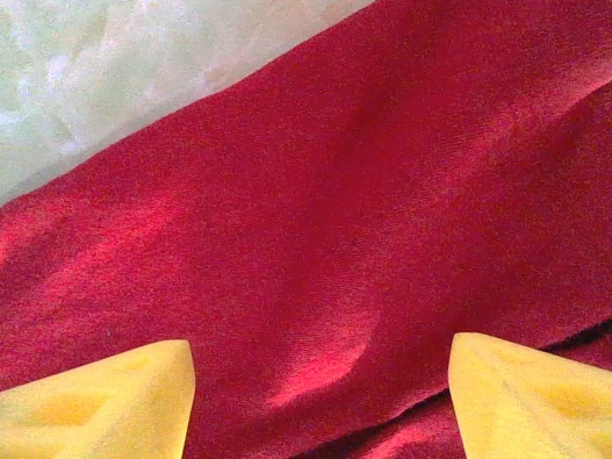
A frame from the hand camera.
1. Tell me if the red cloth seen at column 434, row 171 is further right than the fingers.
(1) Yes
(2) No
1
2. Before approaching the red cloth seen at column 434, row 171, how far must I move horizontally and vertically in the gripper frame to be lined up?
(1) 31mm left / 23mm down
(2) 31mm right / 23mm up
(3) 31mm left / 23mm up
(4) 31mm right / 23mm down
2
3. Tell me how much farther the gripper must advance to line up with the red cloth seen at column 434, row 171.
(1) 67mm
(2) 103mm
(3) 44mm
3
